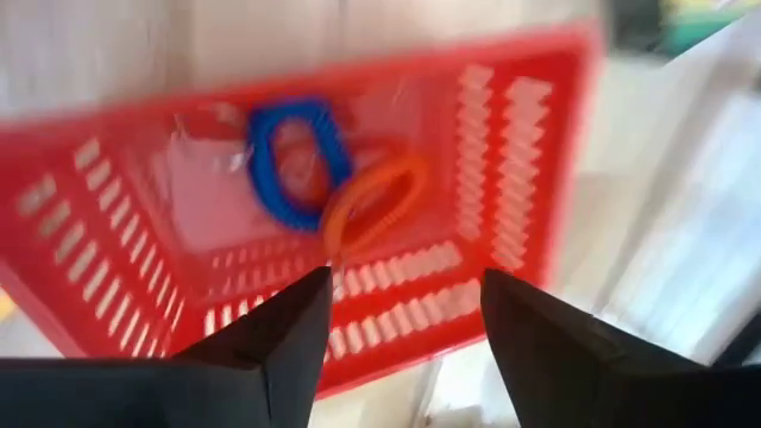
In the tool frame, the red tray at column 523, row 156 is offset from the fingertips by 1.6 inches to the right, 1.1 inches up and 1.5 inches forward.
